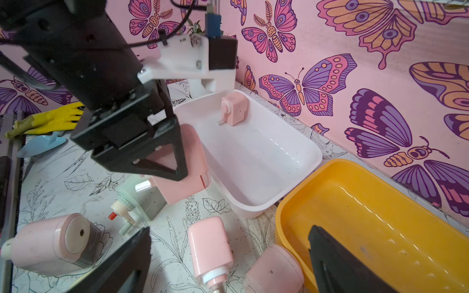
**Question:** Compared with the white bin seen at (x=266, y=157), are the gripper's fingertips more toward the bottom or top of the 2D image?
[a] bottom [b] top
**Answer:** a

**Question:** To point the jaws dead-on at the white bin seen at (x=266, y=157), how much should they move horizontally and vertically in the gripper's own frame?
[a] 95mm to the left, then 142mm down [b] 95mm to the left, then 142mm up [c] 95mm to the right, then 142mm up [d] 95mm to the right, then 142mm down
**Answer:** d

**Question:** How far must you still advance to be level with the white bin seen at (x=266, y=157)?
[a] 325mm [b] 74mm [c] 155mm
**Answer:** a

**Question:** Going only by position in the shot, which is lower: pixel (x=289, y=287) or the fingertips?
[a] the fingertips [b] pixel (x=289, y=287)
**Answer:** b

